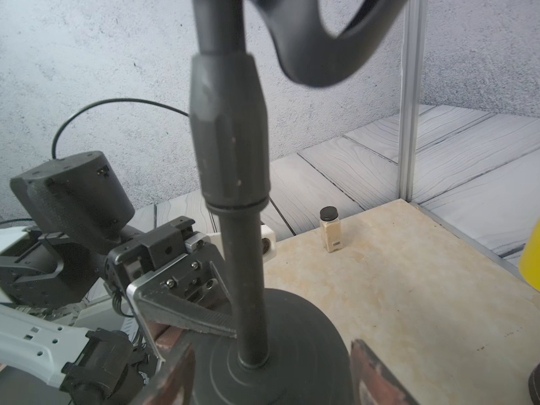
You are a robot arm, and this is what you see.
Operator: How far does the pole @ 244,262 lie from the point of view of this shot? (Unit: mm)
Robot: Depth: 91 millimetres.
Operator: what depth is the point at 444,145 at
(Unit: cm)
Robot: The depth is 53.4 centimetres.
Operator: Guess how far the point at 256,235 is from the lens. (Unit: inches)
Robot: Estimated at 3.5 inches.
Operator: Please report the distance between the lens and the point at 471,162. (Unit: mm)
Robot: Its depth is about 482 millimetres.
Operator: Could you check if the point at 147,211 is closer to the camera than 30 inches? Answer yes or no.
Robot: Yes.
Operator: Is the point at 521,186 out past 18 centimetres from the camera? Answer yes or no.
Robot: Yes.
